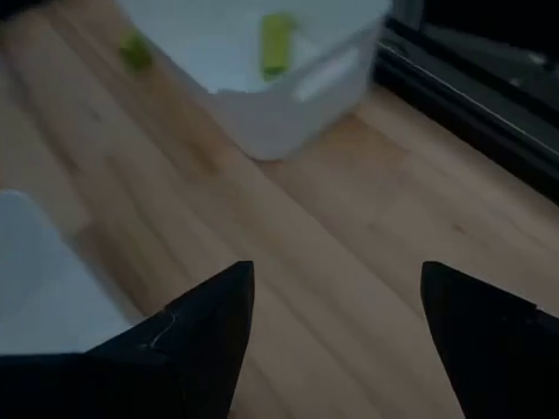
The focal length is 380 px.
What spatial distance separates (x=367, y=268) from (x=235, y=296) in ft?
0.559

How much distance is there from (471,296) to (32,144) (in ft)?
1.205

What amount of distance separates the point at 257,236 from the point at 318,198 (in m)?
0.052

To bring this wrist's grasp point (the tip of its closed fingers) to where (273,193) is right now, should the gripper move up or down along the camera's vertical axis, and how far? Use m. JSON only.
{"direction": "up", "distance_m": 0.031}

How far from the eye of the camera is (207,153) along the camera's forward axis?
0.306 m

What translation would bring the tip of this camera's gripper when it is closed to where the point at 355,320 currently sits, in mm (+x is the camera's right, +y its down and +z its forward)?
(29, 49, 119)

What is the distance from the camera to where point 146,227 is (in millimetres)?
279

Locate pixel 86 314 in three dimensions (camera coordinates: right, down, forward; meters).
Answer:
(-0.119, 0.066, 0.242)

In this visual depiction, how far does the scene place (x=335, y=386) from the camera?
211 millimetres

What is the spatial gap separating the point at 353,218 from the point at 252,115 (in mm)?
97

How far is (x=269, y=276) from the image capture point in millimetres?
248

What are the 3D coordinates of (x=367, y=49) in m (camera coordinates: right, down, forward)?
(0.060, -0.108, 0.252)

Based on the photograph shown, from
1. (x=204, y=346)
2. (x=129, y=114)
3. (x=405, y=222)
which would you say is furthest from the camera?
(x=129, y=114)

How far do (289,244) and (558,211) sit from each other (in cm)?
18.6

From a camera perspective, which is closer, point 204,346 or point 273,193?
point 204,346

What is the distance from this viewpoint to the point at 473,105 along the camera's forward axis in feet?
0.909

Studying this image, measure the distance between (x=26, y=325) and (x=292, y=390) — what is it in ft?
0.552

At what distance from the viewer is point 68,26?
416 millimetres

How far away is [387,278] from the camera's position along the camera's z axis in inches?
9.35

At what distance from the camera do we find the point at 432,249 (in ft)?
0.797

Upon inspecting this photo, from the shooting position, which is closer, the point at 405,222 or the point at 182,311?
the point at 182,311

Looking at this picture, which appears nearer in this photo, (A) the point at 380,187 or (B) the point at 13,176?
(A) the point at 380,187

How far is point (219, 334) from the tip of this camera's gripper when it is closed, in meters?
0.043

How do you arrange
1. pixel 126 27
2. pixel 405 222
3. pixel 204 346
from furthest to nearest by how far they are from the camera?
pixel 126 27
pixel 405 222
pixel 204 346

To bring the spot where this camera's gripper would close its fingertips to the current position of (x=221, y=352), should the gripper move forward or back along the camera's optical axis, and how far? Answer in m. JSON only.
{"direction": "back", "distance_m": 0.030}

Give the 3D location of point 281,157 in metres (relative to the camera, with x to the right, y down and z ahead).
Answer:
(0.002, -0.039, 0.289)

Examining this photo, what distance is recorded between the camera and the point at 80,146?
32.8 centimetres
